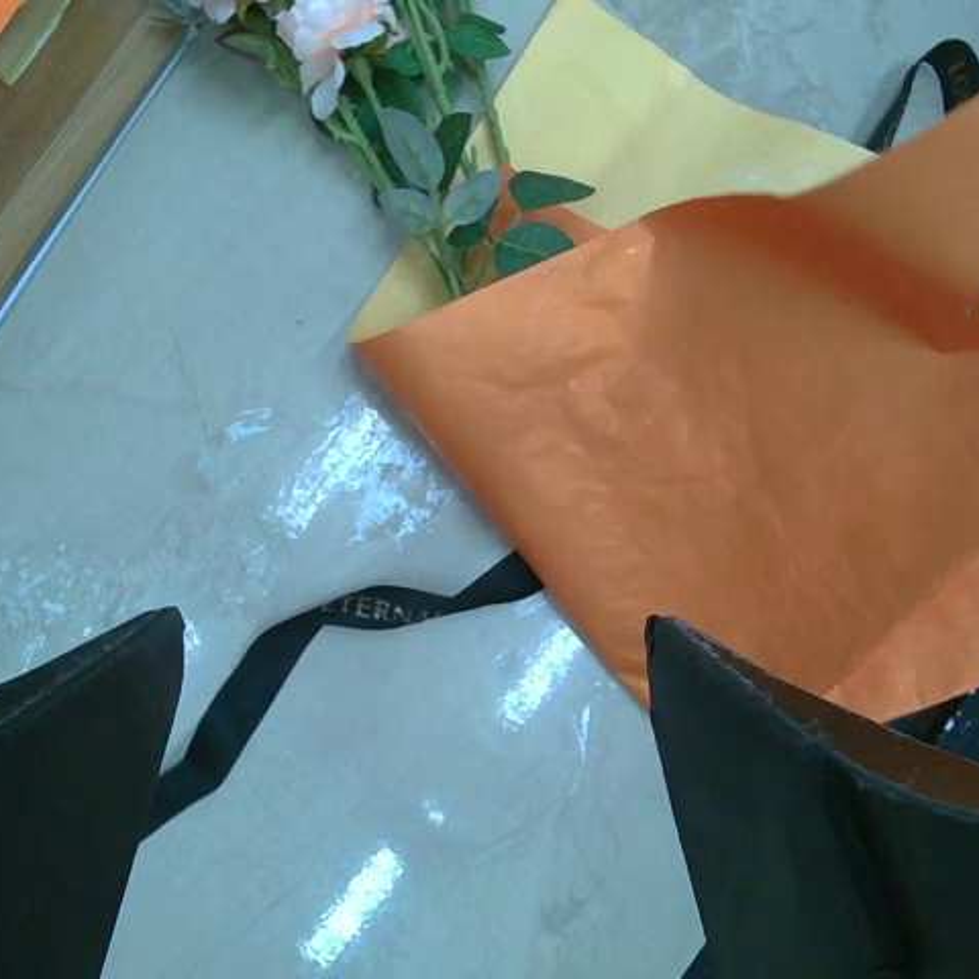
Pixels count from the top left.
Hey, is the orange paper near column 753, row 419 within 20 inches of your fingertips right now?
a) Yes b) No
a

